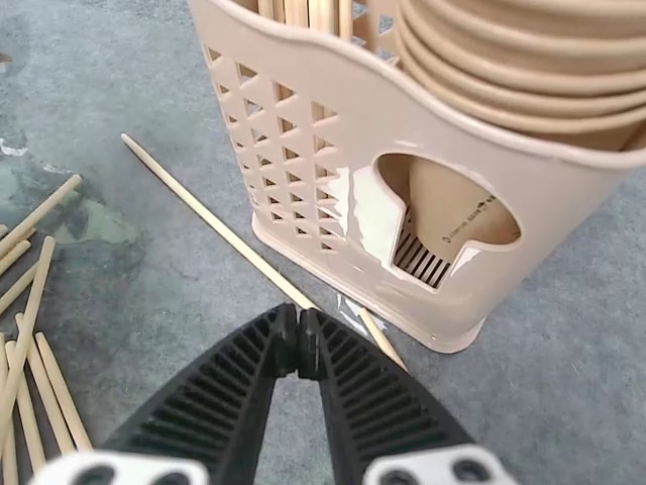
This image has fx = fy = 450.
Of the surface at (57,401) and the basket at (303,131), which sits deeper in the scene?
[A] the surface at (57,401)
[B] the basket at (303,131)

A

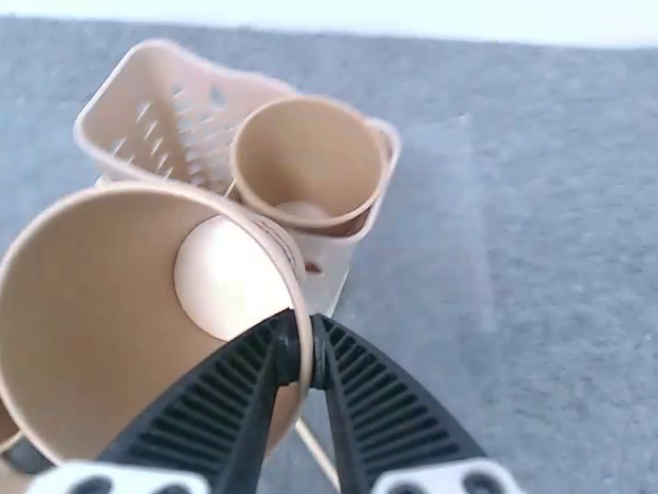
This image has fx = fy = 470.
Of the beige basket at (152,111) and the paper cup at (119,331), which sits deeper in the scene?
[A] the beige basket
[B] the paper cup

A

